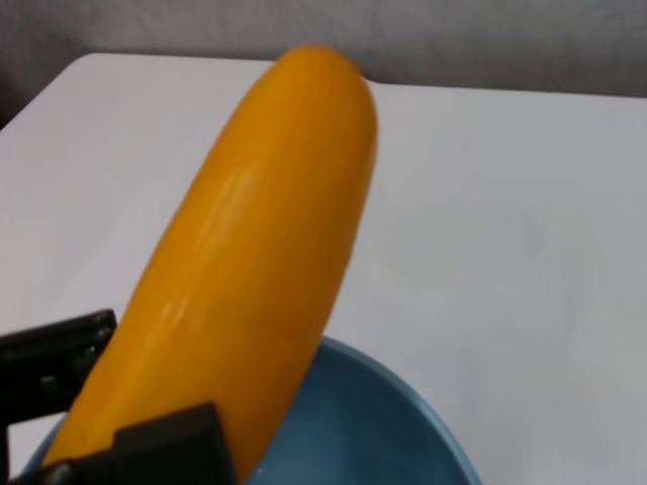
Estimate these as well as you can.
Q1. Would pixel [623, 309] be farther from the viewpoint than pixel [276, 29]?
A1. no

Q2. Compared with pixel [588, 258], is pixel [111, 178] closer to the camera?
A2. no

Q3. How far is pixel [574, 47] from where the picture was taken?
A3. 0.45 m

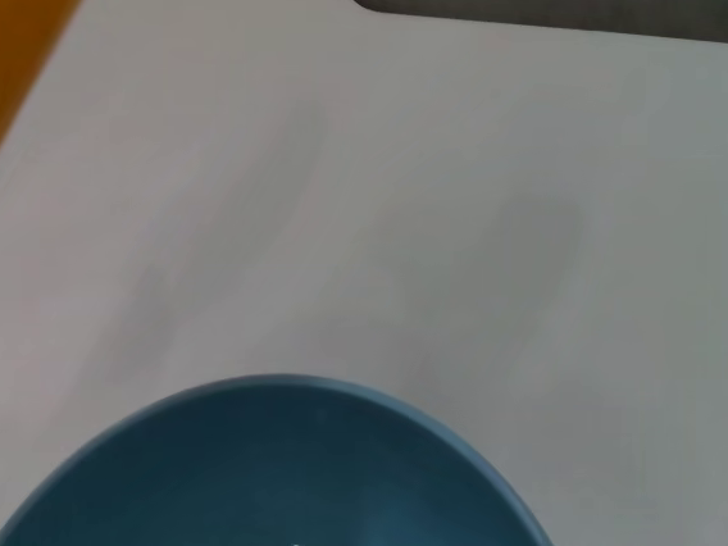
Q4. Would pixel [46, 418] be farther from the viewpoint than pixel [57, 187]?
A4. no

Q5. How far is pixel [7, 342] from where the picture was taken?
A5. 0.39 m

